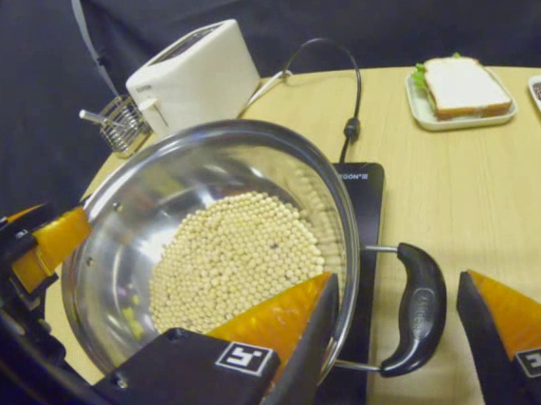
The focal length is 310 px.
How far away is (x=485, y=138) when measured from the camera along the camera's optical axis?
305mm

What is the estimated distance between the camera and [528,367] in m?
0.050

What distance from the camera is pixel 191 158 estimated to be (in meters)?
0.300

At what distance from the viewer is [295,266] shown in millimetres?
233

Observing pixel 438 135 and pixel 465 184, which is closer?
pixel 465 184

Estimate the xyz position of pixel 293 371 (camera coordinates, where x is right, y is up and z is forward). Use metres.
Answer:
(0.000, -0.061, 0.086)

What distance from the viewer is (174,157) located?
30.0 centimetres

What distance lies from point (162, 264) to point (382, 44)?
1.972 ft

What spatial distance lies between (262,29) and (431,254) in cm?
61.7

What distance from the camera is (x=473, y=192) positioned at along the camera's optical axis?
274mm

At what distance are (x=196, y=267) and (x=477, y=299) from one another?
23.1 centimetres

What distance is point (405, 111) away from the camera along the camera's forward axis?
1.276ft

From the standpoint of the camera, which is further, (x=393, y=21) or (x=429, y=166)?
(x=393, y=21)

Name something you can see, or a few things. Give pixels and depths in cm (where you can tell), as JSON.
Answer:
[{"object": "sandwich plate", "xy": [460, 89], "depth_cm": 32.2}, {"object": "cooktop", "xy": [361, 186], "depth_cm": 26.9}, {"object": "black cable", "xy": [353, 126]}, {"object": "pot", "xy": [169, 191], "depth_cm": 31.4}]

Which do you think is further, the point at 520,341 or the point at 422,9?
the point at 422,9

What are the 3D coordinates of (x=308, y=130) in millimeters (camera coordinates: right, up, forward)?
(53, 119, 435)

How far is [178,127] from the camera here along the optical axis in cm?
44.0

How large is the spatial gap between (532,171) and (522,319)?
0.930ft
